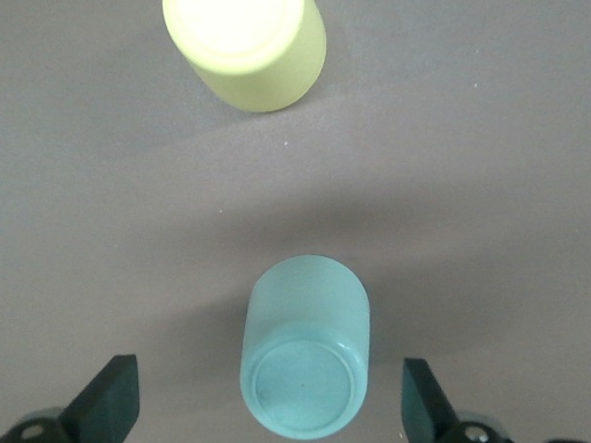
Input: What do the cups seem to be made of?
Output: They seem to be made of plastic.
Input: Please determine whether the surface at (501, 53) is closer to the camera than the mint cup at pixel (304, 361). True or false?
Output: false
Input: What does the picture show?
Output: Two upside-down cups, one pale yellow-green and one light blue, sit on a plain grey surface, with dark gripper fingers at the bottom corners.
Input: I want to know how far the surface at (199, 327) is from the camera. Answer in centimeters.
Output: 28.3
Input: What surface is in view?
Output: It is a plain, smooth grey surface with a few tiny specks.
Input: Compute the depth of the surface at (5, 335) in camera coordinates. Answer in centimeters.
Output: 29.2
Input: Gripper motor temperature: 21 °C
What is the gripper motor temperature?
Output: 21 °C
